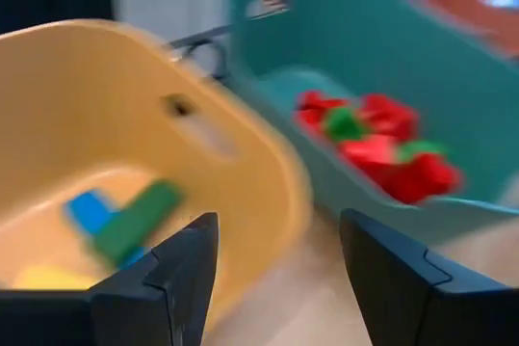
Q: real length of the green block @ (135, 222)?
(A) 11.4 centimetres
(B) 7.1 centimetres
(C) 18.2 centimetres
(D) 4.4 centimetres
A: (B) 7.1 centimetres
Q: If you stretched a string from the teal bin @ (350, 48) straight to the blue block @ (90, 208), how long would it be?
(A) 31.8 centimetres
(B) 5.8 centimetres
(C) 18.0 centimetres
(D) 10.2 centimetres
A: (A) 31.8 centimetres
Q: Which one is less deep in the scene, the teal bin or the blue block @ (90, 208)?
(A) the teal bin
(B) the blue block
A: (B) the blue block
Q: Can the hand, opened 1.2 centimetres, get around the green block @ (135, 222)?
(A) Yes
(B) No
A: (B) No
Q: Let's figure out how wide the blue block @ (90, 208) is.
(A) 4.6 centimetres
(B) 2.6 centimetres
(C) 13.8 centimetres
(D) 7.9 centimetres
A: (B) 2.6 centimetres
